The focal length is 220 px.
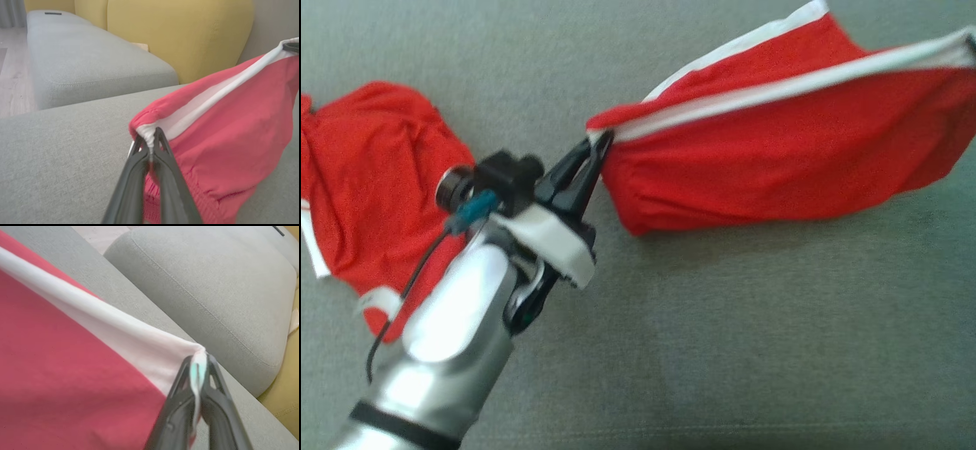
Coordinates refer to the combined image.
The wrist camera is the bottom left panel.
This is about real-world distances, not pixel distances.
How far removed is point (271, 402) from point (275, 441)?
23.0cm

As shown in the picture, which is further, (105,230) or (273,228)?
(273,228)

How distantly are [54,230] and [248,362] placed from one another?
0.47 meters

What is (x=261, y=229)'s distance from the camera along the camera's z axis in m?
1.29

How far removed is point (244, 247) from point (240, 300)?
0.39 meters

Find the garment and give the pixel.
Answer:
(25, 367)

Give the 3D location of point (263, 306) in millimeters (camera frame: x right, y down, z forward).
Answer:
(347, -98, 613)

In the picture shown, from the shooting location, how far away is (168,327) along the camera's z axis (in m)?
0.36

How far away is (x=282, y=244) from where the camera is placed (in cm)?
139.1

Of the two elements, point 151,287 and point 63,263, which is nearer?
point 63,263

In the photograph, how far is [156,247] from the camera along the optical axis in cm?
55.3

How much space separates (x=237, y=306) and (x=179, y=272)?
0.17 meters

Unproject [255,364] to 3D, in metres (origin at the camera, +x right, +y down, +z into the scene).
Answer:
(0.264, 0.066, 0.502)

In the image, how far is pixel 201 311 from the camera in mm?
514

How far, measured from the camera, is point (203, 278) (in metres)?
0.55

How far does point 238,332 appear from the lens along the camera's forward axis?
0.51 metres

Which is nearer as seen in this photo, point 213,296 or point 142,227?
point 213,296

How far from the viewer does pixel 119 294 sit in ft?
1.16
